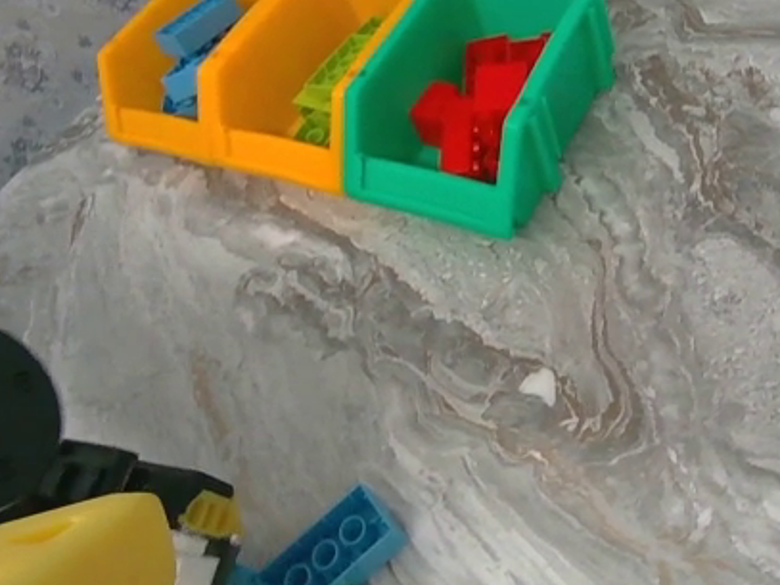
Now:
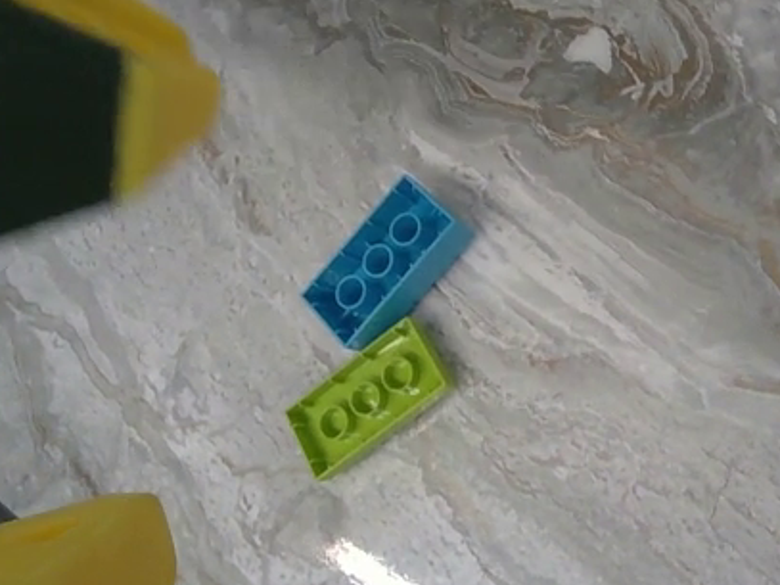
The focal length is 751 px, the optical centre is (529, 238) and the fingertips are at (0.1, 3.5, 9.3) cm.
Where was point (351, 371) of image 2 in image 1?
out of view
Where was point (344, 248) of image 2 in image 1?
[300, 538]
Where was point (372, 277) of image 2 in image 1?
[318, 568]
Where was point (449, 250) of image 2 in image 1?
[385, 552]
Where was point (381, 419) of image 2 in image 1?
out of view
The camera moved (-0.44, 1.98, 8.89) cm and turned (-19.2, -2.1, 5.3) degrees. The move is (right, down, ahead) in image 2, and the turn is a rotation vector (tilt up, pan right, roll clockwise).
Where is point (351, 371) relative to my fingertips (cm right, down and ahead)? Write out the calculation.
Same point in image 1: out of view, so can't triangulate
Depth ≈ 29.1 cm
Right of the camera = (x - centre x) × depth / focal length = (351 - 529) × 29.1 / 751 = -6.9 cm
Down from the camera = (y - centre y) × depth / focal length = (371 - 238) × 29.1 / 751 = 5.2 cm
Offset = (right, down, depth) - fingertips = (-6.9, 5.2, 29.1) - (0.1, 3.5, 9.3) = (-7.0, 1.7, 19.8) cm
Between the fingers? no
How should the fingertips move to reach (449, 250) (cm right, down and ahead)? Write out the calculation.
Same point in image 1: (385, 552)
Lens distortion: too large to triangulate
Depth ≈ 28.9 cm
Right of the camera = (x - centre x) × depth / focal length = (449 - 529) × 28.9 / 751 = -3.1 cm
Down from the camera = (y - centre y) × depth / focal length = (250 - 238) × 28.9 / 751 = 0.5 cm
Offset = (right, down, depth) - fingertips = (-3.1, 0.5, 28.9) - (0.1, 3.5, 9.3) = (-3.2, -3.0, 19.6) cm
Between the fingers? no
